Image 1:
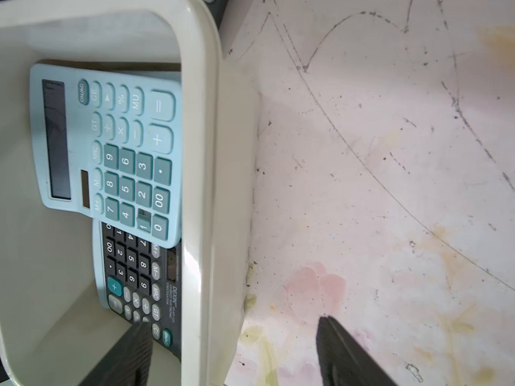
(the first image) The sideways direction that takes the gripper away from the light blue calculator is right.
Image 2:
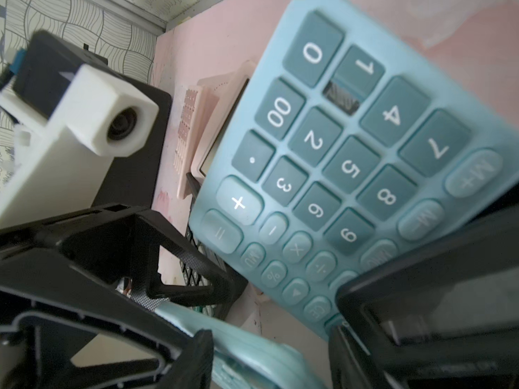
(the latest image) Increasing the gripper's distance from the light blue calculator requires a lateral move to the left.
